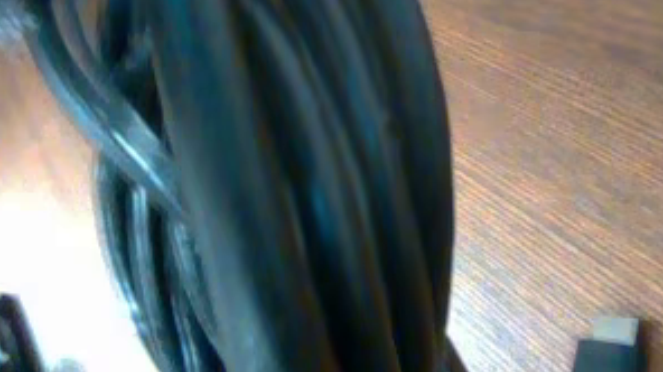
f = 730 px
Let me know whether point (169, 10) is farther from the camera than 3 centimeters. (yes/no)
Yes
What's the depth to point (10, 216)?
62.2 centimeters
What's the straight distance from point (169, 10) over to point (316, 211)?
2.3 centimeters
